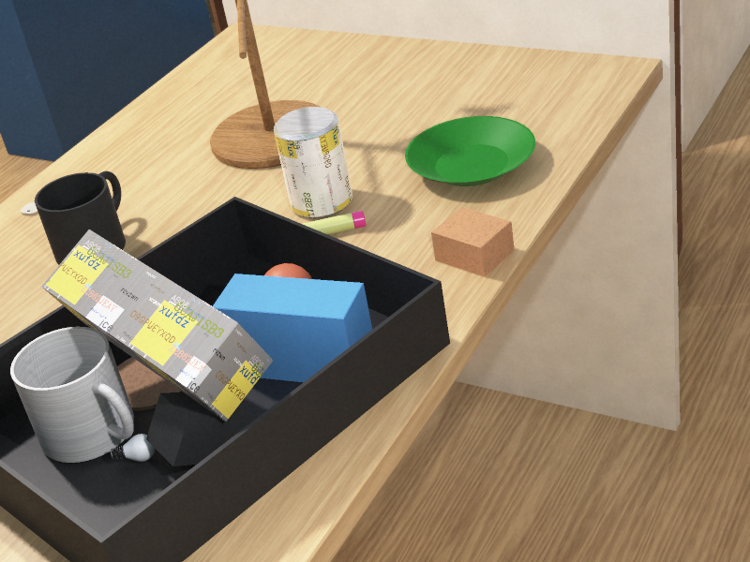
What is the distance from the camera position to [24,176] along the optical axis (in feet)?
10.040

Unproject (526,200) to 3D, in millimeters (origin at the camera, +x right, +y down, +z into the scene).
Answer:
(170, -90, 1398)

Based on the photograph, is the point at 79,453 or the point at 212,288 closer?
the point at 79,453

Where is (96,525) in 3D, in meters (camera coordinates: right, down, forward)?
(-0.241, 0.212, 1.074)

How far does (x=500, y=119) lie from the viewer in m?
1.512

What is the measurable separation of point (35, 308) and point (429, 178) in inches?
18.31

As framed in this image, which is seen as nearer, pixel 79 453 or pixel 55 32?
pixel 79 453

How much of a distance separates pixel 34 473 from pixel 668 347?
1.082 meters

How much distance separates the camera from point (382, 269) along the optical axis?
1.219 m

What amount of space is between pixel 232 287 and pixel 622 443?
0.997 m

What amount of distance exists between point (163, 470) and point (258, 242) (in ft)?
1.081

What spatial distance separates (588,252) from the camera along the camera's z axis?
1873mm

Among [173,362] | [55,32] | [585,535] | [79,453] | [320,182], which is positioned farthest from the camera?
[55,32]

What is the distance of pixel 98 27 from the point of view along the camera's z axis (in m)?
3.093

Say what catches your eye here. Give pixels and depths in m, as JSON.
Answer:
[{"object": "mug", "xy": [76, 406], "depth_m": 1.105}]

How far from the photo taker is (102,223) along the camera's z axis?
1.405 m

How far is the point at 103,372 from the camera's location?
1.114 metres

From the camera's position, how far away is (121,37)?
10.404 feet
